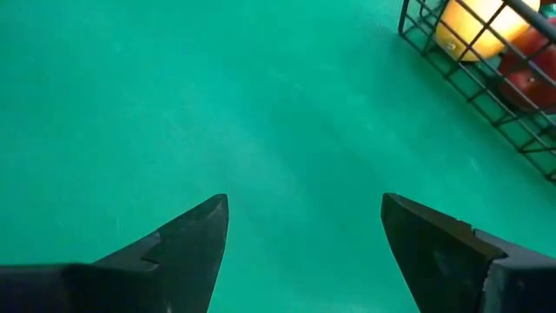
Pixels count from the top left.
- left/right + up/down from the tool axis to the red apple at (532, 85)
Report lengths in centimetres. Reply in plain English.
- The lateral and vertical move bringing the gripper in line with the red apple at (532, 85) is 17.0 cm right and 3.3 cm up.
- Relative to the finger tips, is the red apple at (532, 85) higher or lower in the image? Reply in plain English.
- In the image, the red apple at (532, 85) appears higher than the finger tips.
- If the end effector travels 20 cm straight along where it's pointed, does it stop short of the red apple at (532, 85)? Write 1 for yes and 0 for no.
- 0
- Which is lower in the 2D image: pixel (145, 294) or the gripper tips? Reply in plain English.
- In the 2D image, pixel (145, 294) appears lower than the gripper tips.
